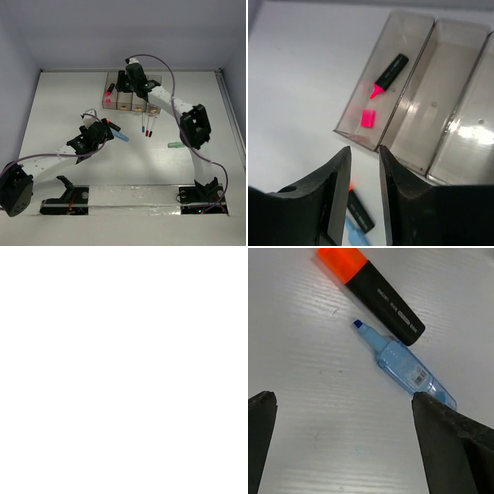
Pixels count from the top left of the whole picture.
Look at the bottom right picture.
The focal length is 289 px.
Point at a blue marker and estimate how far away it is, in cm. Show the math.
Position in the image: (408, 365)
Edges: (392, 378), (414, 356)
Size in pixels = sqrt((414 - 392)**2 + (378 - 356)**2) = 31 px
True size ~ 2.6 cm
Distance from the camera = focal length * true size / size in pixels = 289 * 2.6 / 31 = 24.2 cm
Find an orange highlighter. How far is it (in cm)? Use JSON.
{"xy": [371, 288], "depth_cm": 21.9}
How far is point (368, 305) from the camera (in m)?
0.227
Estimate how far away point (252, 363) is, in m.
0.204
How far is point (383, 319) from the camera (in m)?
0.229
